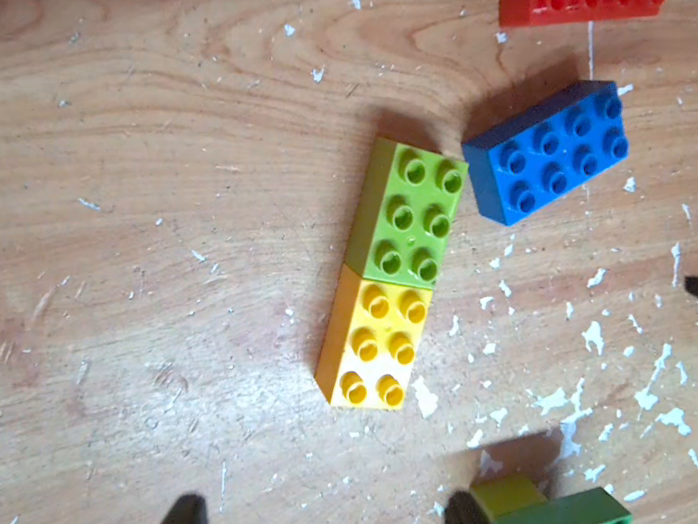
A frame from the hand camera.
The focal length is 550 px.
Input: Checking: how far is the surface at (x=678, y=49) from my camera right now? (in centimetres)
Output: 25.3
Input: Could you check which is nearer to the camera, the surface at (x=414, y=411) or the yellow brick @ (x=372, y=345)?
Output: yellow brick @ (x=372, y=345)
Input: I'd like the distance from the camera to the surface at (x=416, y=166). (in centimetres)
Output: 19.7
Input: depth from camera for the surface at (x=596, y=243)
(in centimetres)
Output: 26.8
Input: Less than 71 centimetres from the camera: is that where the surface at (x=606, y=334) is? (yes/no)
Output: Yes
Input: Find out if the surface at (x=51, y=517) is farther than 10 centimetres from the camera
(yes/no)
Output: Yes
